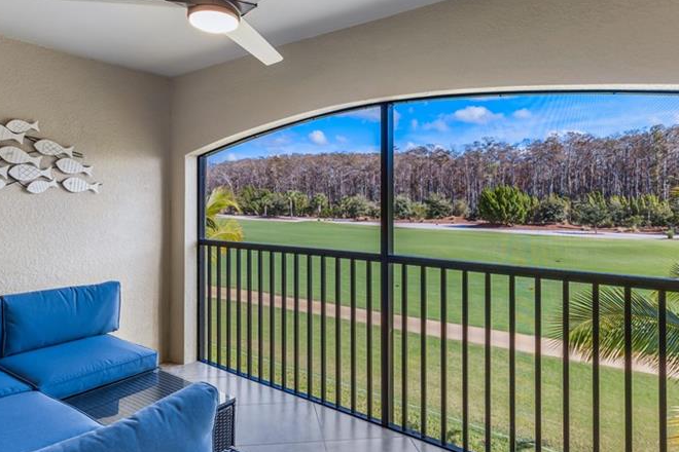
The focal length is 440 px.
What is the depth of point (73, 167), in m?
3.369
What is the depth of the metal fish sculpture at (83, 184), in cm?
341.8
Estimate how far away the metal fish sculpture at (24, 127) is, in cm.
310.2
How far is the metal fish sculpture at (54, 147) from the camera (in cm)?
326.6
